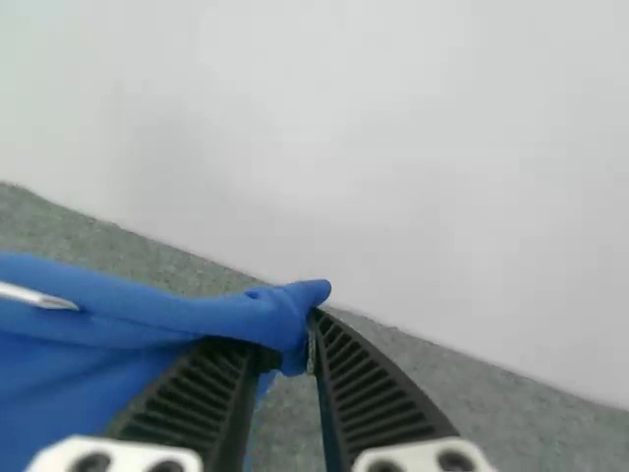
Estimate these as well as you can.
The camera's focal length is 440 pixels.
Q: Distance of the plain pale wall at 393,128 from the lens? Measure in centimetres.
A: approximately 39.9 cm
Q: Distance of the point at 430,192 from the lens? Measure in centimetres.
A: approximately 43.5 cm
Q: Distance of the point at 447,151 from the lens? Measure in centimetres.
A: approximately 40.6 cm
Q: Distance of the point at 327,116 from the lens? Measure in centimetres.
A: approximately 40.1 cm
Q: Distance of the point at 263,278 from the lens? Measure in centimetres.
A: approximately 53.1 cm
Q: Distance of the point at 408,114 from the lens? Measure in centimetres.
A: approximately 38.8 cm
